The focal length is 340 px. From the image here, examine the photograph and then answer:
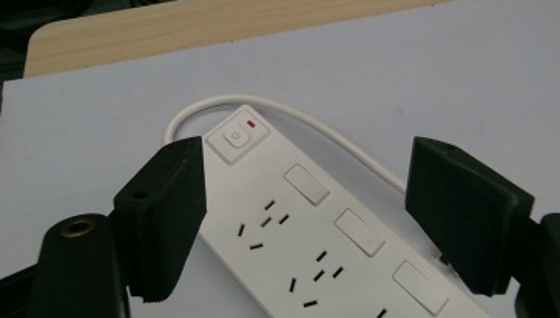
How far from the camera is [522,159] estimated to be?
246 mm

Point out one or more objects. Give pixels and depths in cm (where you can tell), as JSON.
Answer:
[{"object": "white power strip", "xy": [321, 257], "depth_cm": 19.5}, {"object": "cord", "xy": [329, 130]}]

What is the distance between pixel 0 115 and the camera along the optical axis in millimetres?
277

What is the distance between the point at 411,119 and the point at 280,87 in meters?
0.110

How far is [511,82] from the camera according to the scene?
278 mm

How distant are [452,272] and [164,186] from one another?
7.79 inches

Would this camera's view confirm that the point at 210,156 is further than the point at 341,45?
No

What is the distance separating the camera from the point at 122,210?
2.83 inches

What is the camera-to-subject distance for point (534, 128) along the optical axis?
25.7 centimetres

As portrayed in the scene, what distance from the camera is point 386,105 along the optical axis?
271 mm

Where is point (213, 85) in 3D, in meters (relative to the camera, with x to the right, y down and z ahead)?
(-0.056, -0.062, 0.286)

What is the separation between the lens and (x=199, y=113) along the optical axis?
273mm

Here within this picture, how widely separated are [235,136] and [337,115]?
0.088 meters

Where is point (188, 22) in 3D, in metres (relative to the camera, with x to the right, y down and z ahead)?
(-0.095, -0.143, 0.352)

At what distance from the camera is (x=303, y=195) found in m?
0.212

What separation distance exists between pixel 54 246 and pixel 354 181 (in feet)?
0.661

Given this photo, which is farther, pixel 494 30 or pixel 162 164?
pixel 494 30

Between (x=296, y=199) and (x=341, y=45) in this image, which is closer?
(x=296, y=199)
